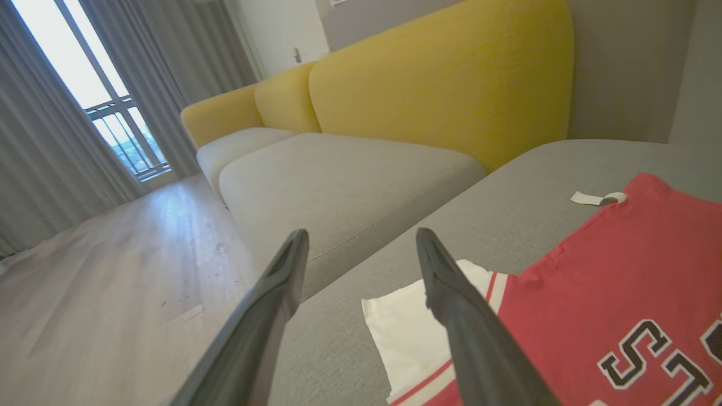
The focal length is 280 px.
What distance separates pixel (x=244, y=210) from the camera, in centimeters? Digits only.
82.7
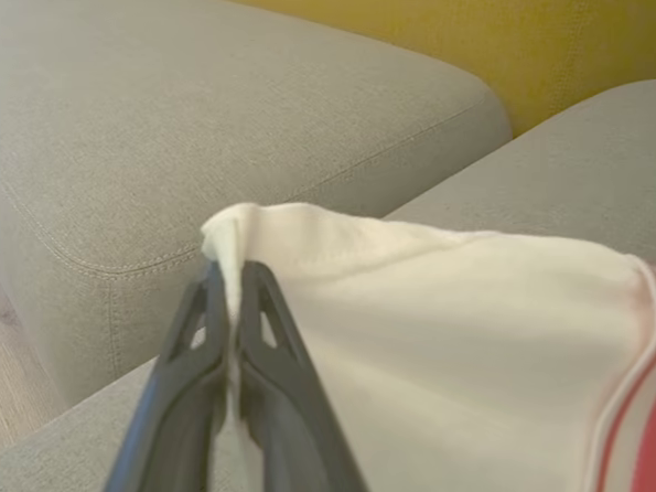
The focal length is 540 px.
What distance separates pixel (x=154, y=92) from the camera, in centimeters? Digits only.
58.0
